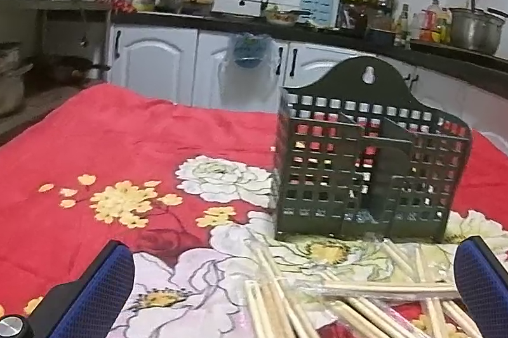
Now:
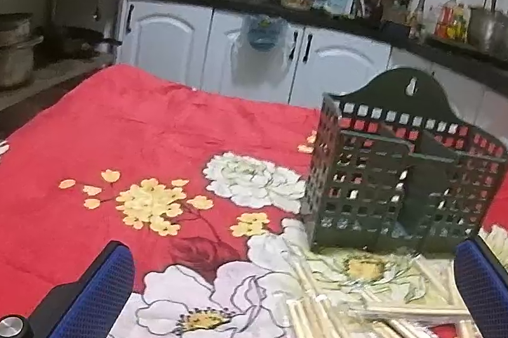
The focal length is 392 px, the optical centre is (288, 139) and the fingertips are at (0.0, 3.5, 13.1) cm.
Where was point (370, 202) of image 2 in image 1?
[330, 187]
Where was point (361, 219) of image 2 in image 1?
[324, 206]
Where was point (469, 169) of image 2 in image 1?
[431, 149]
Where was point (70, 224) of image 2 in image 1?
[47, 222]
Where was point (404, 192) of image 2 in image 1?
[372, 181]
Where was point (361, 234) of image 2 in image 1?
[325, 220]
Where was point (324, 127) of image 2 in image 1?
[281, 120]
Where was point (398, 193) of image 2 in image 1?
[364, 181]
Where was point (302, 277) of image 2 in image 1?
[263, 261]
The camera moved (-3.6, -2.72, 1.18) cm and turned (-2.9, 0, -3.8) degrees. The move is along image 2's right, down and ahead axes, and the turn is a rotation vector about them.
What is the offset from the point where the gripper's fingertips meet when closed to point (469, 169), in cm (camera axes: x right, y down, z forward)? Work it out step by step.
Same point in image 1: (431, 149)
Lens distortion: too large to triangulate
Depth ~ 32.7 cm
Right of the camera ~ 16.4 cm
Down from the camera ~ 2.6 cm
Offset = (right, down, depth) - fingertips = (16.4, 2.6, 32.7) - (0.0, 3.5, 13.1) = (16.4, -0.9, 19.6) cm
If I closed now, would that point be between the fingertips? no
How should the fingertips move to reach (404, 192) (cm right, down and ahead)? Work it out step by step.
Same point in image 1: (372, 181)
Lens distortion: too large to triangulate
Depth ~ 33.7 cm
Right of the camera ~ 10.4 cm
Down from the camera ~ 4.7 cm
Offset = (right, down, depth) - fingertips = (10.4, 4.7, 33.7) - (0.0, 3.5, 13.1) = (10.4, 1.2, 20.6) cm
If I closed now, would that point be between the fingertips? no
